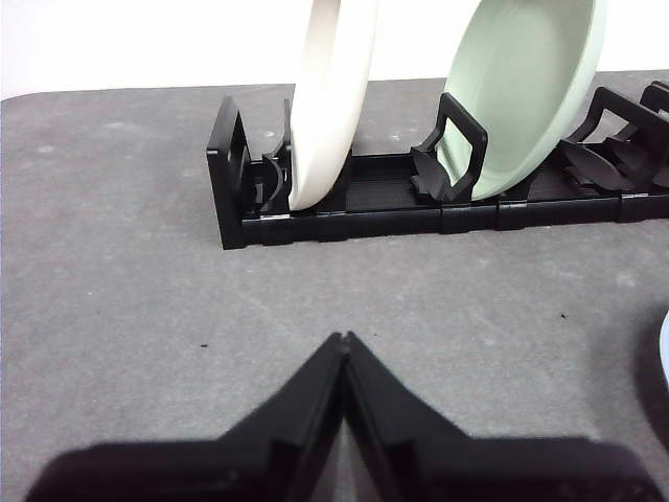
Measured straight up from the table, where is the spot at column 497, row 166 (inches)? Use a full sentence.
The spot at column 497, row 166 is 1.9 in above the table.

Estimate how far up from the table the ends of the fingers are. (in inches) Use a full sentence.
The tool tip's height over the table is 4.3 in.

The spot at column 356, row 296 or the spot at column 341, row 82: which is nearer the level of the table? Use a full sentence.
The one that's lower is the spot at column 356, row 296.

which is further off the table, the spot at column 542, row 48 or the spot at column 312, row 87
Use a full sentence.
Of the spot at column 542, row 48 and the spot at column 312, row 87, the spot at column 542, row 48 is higher.

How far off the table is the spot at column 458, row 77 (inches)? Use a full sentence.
Measured up from the table, the spot at column 458, row 77 is at 3.2 in.

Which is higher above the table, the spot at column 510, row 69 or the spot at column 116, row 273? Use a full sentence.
The one that's higher is the spot at column 510, row 69.

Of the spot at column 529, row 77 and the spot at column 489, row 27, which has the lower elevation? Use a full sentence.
Of the spot at column 529, row 77 and the spot at column 489, row 27, the spot at column 529, row 77 is lower.

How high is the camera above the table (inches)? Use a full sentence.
The camera is 8.1 in above the table.

